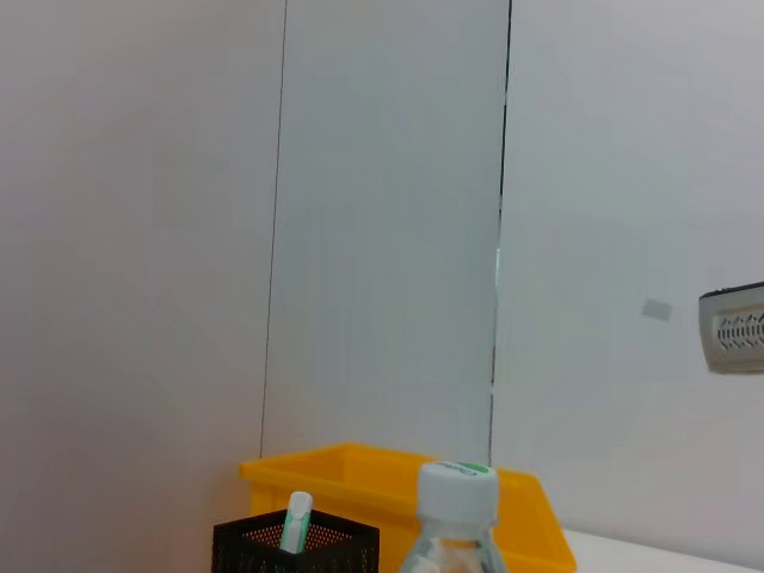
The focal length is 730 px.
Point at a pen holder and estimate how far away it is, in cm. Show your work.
Position in the image: (340, 546)
Endpoints: (214, 541), (379, 541)
Apparent size = 379 - 214 = 165 px
Physical size ≈ 9.6 cm
Distance = focal length · physical size / apparent size = 730 · 9.6 / 165 = 42.5 cm
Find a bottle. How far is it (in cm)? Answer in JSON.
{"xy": [457, 510], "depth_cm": 27.6}
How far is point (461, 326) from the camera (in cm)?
88.6
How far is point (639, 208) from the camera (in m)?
0.861
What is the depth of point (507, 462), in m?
0.936
